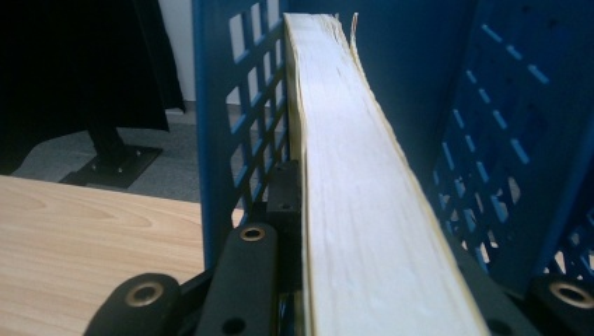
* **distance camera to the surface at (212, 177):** 0.08 m.
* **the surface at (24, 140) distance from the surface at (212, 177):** 1.56 m.
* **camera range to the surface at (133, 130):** 1.76 m.
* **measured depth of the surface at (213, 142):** 0.08 m.
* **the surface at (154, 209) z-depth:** 0.36 m.
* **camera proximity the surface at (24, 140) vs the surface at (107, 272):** The surface at (107, 272).
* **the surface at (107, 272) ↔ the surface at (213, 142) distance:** 0.28 m.
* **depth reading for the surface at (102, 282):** 0.28 m.
